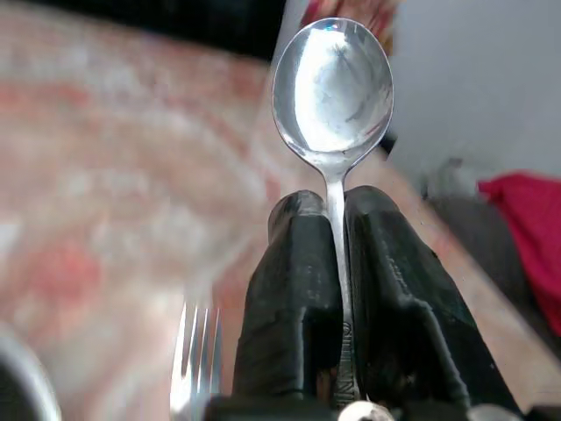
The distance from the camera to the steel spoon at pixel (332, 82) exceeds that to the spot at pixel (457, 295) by 5.6 cm.
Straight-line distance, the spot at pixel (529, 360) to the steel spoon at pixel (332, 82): 28.5 cm.
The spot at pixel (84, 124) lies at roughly 36.5 cm from the camera.
